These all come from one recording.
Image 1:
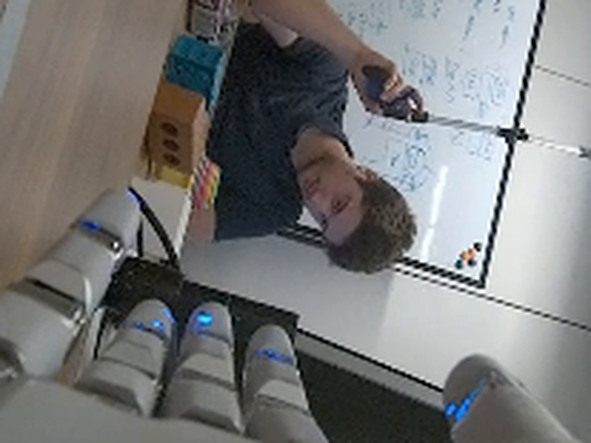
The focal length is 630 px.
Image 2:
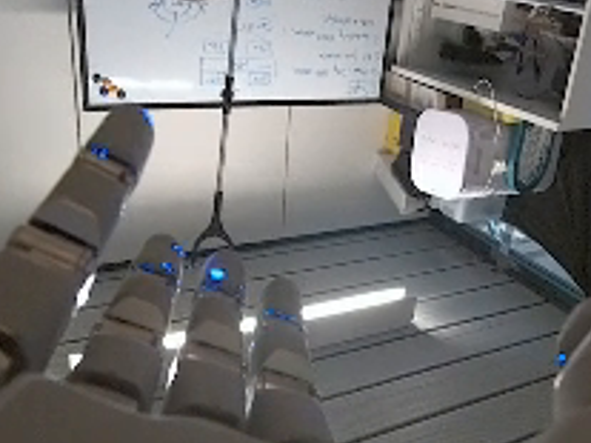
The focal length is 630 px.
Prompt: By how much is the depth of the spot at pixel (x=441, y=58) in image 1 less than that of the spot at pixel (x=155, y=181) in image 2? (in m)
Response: 0.44 m

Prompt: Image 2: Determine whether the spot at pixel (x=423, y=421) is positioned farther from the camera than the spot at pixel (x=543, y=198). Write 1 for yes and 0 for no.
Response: 0

